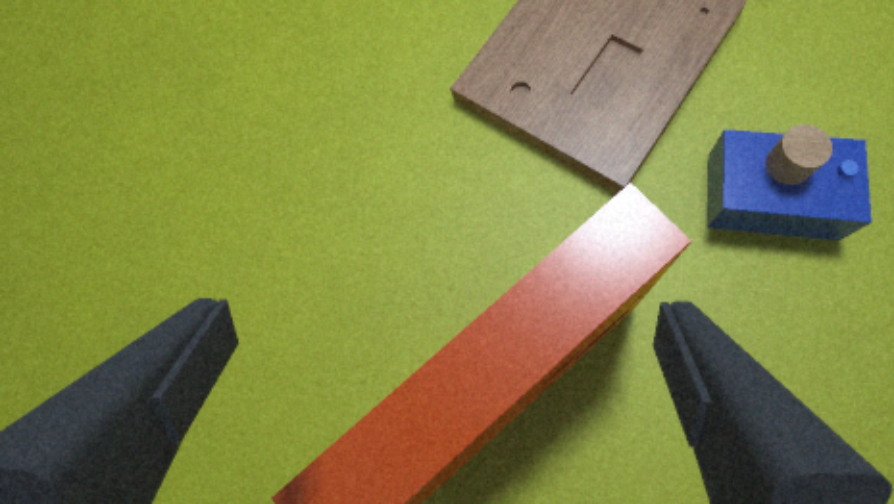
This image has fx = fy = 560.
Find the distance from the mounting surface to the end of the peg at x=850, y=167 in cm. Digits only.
0.6
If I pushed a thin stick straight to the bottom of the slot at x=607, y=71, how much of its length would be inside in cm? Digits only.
0.7
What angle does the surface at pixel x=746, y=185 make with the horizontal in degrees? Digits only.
0
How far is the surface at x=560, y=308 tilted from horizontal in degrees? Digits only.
0
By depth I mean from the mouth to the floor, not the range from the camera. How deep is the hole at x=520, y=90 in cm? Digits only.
0.7
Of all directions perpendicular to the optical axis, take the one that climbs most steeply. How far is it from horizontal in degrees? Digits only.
18
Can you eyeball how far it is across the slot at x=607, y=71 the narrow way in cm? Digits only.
2.9
